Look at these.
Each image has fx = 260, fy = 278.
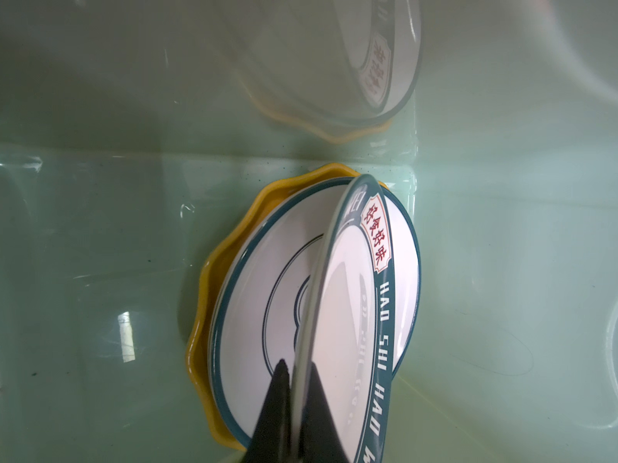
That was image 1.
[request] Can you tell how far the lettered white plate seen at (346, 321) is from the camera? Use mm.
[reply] 165 mm
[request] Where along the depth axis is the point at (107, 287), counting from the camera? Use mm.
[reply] 128 mm
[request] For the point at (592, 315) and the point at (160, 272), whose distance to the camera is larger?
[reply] The point at (592, 315)
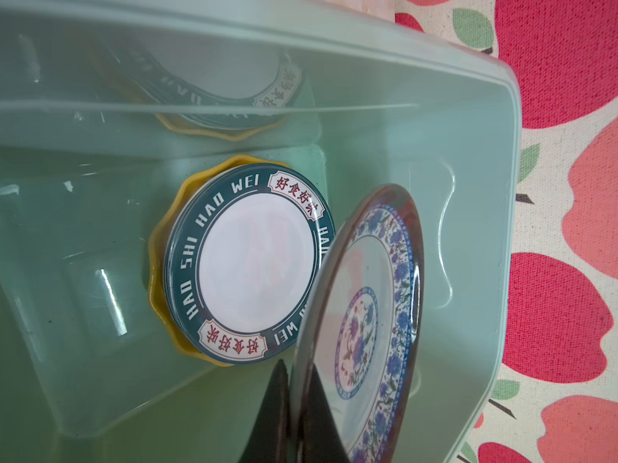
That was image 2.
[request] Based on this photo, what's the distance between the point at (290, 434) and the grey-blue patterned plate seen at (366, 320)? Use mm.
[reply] 90 mm
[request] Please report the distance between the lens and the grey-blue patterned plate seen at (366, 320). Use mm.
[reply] 152 mm
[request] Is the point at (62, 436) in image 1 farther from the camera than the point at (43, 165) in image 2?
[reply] No
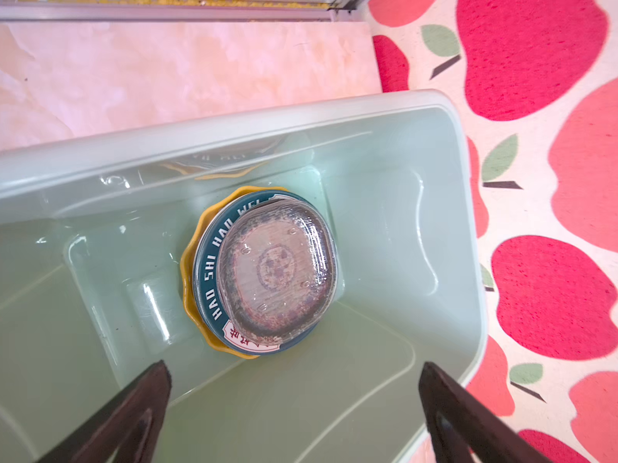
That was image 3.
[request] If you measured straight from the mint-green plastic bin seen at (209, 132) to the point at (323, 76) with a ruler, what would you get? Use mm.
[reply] 327 mm
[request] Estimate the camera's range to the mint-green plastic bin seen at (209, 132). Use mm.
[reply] 118 mm
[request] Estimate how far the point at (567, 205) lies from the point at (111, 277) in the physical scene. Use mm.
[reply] 536 mm
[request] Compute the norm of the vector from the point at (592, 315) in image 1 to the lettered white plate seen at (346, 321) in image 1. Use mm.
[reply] 170 mm
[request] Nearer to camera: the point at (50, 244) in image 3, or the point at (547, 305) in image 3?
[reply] The point at (50, 244) in image 3
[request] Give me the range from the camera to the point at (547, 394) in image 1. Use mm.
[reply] 210 mm
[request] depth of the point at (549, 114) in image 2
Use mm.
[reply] 321 mm
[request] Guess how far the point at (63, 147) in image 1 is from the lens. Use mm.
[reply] 109 mm
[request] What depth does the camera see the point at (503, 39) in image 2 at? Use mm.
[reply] 328 mm
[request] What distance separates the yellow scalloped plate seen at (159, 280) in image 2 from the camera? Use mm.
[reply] 203 mm
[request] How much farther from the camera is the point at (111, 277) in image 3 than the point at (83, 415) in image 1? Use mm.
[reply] 121 mm
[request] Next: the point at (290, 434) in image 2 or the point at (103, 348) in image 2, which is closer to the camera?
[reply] The point at (290, 434) in image 2
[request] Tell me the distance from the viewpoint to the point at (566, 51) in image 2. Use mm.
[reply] 296 mm
